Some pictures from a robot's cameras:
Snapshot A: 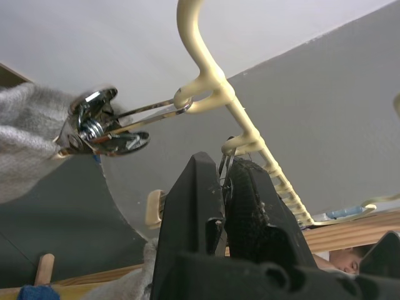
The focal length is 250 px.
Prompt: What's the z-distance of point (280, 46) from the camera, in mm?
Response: 821 mm

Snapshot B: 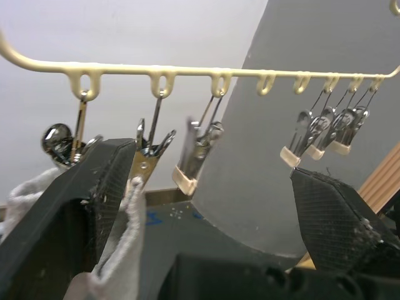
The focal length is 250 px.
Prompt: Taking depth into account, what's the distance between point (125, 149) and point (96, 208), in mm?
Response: 31 mm

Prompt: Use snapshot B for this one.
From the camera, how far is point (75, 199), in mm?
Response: 61 mm

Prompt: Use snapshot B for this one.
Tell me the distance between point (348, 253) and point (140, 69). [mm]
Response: 119 mm

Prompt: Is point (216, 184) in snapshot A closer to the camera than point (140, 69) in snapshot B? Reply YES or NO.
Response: YES

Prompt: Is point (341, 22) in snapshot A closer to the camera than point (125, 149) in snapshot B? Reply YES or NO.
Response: NO

